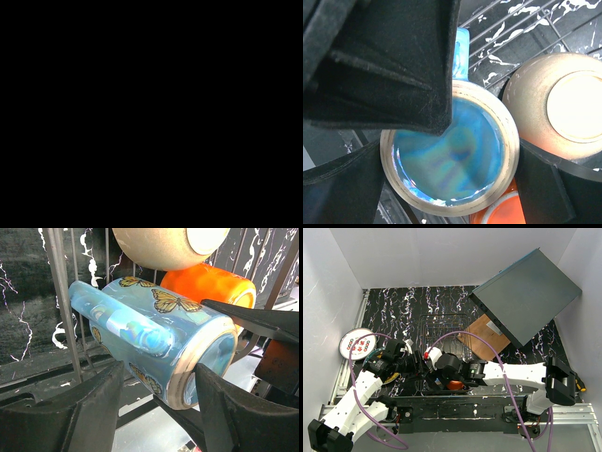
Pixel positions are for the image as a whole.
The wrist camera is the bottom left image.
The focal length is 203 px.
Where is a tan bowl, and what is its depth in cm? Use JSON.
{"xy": [163, 246], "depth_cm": 15.1}
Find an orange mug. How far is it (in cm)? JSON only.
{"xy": [210, 279], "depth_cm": 18.8}
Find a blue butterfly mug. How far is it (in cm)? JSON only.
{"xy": [153, 330], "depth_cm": 12.3}
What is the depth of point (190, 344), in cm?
12.8
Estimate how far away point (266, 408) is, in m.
0.065
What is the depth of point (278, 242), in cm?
42.1
